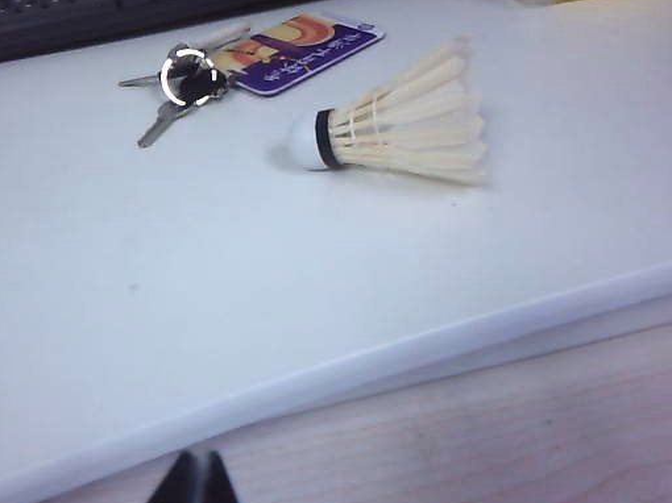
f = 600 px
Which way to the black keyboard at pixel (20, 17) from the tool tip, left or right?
left

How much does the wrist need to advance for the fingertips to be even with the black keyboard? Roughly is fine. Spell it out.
thirty-seven centimetres

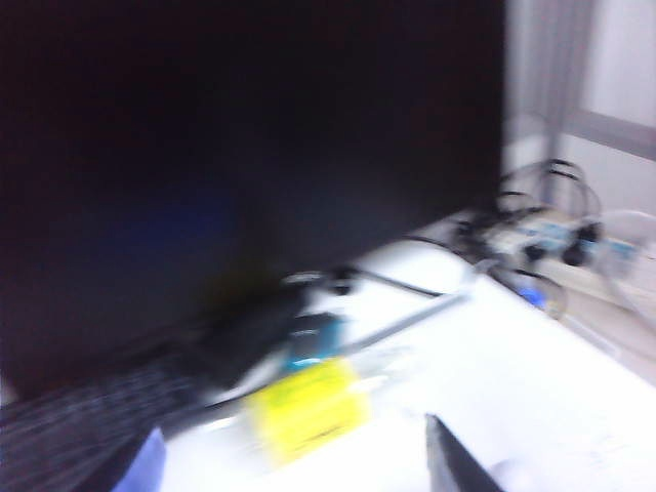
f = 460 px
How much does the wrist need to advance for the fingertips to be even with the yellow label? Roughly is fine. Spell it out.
twenty-one centimetres

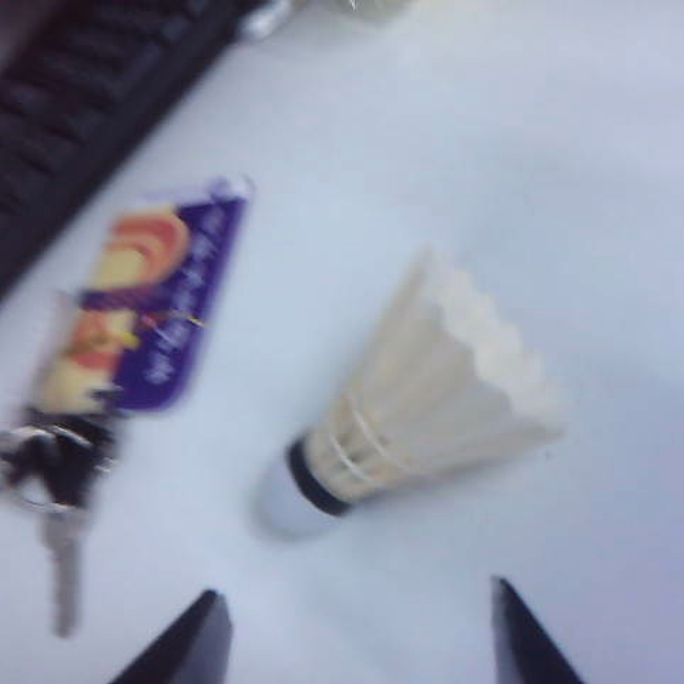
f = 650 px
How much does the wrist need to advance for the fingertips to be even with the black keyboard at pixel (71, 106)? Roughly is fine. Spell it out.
twenty-six centimetres

